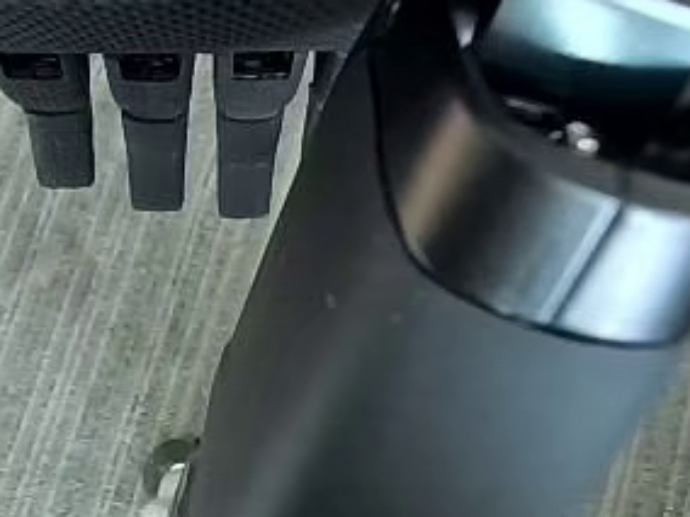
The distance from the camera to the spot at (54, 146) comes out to 15.2 cm.
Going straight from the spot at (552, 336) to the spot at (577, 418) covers 1.0 cm.
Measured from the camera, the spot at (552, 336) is 6.0 cm away.
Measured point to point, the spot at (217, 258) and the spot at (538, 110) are 52.0 cm apart.
